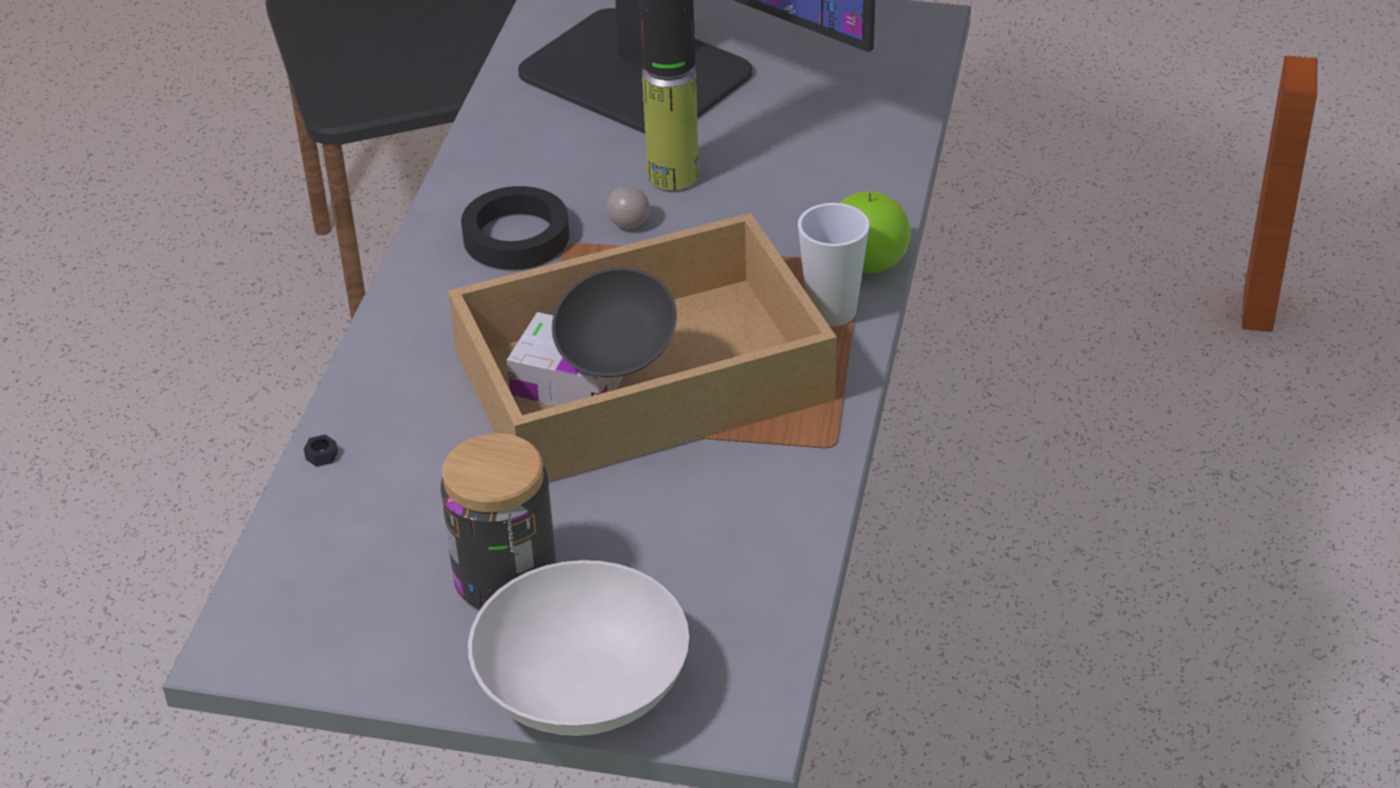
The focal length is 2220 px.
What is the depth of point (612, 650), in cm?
179.5
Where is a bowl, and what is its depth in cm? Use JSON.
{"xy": [614, 322], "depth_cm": 200.8}
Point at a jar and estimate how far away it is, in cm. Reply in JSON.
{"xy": [495, 514], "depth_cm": 175.9}
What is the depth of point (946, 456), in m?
3.27
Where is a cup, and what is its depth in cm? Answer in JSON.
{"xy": [833, 258], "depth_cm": 203.5}
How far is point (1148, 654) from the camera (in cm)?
296.7
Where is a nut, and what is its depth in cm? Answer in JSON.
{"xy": [319, 455], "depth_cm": 196.6}
